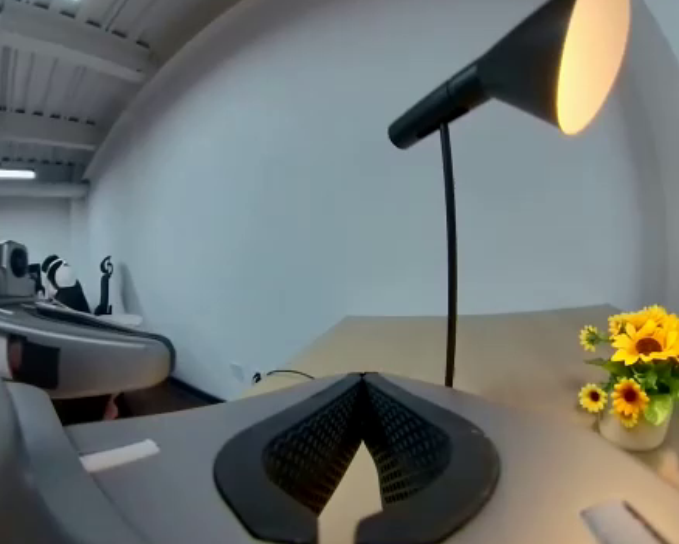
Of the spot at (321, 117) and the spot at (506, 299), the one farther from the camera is the spot at (321, 117).
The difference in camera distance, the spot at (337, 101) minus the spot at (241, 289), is -34.4 centimeters.
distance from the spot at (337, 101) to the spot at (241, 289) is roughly 96.0 centimeters
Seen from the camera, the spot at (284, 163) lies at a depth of 93.5 centimeters.
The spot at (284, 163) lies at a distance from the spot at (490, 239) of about 85.1 centimeters.
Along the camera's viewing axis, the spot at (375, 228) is 80.8 centimeters out.
